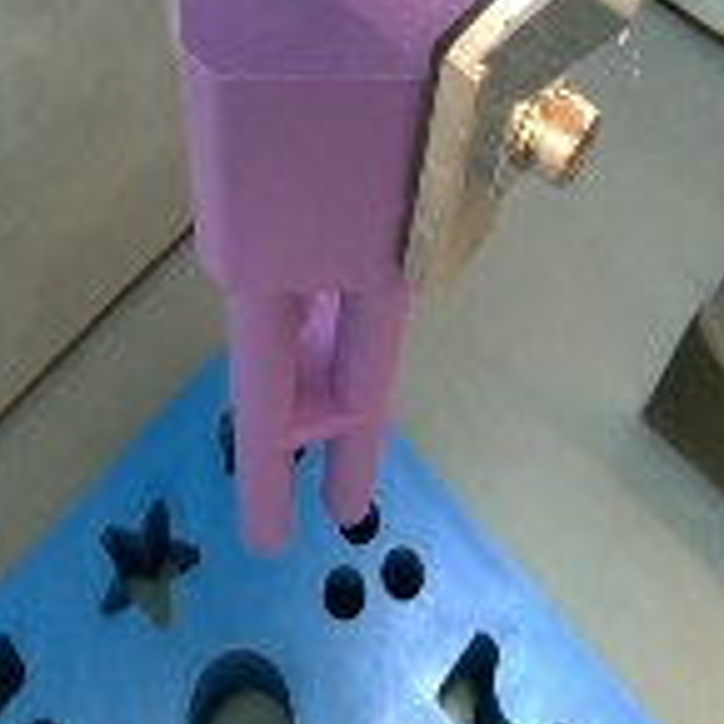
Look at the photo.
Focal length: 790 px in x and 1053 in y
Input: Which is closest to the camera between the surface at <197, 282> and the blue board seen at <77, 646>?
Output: The blue board seen at <77, 646>.
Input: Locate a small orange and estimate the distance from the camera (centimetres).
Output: Small orange not found.
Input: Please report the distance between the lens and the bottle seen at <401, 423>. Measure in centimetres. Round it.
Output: Not in view.
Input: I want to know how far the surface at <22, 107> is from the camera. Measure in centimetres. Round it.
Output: 40 centimeters.
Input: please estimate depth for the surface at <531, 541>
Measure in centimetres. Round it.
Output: 40 centimeters.
